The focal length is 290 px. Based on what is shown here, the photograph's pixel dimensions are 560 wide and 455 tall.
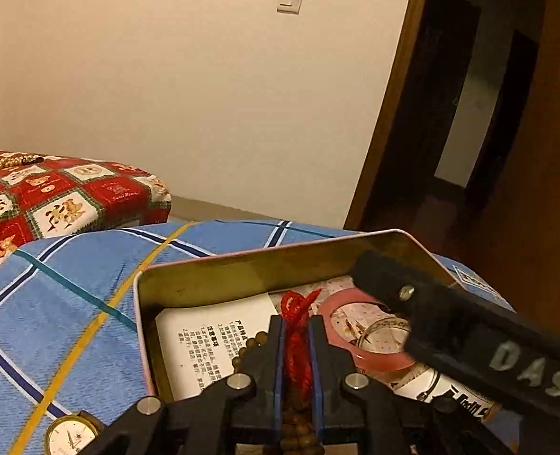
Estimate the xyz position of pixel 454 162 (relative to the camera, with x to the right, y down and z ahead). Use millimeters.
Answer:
(1816, -718, 2631)

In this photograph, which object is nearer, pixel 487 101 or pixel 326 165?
pixel 326 165

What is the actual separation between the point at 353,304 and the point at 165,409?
170mm

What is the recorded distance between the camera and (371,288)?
0.12 m

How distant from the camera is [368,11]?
2.864 ft

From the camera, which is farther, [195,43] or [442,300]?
[195,43]

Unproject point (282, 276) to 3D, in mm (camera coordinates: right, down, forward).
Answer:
(2, 34, 199)

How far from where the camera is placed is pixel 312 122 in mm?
1142

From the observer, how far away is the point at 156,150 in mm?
1271

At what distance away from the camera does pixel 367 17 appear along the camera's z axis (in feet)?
2.91

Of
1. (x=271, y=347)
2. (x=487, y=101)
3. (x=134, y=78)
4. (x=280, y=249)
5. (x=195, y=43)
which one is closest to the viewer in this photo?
(x=271, y=347)

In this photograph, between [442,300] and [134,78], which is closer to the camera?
[442,300]

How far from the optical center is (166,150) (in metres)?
1.27

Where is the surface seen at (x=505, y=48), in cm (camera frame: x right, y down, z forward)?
(223.1, -189.7, 186.2)

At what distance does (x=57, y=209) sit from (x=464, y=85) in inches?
124.04

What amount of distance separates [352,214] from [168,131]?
0.94 m

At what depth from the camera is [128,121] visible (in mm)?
1207

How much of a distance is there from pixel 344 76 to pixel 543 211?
1.05m

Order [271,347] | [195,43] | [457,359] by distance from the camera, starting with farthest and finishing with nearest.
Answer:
[195,43], [271,347], [457,359]

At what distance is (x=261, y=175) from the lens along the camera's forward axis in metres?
1.29

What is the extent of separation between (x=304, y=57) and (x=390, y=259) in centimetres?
112.5

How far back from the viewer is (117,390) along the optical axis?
0.410 ft

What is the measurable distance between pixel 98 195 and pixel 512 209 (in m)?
1.63
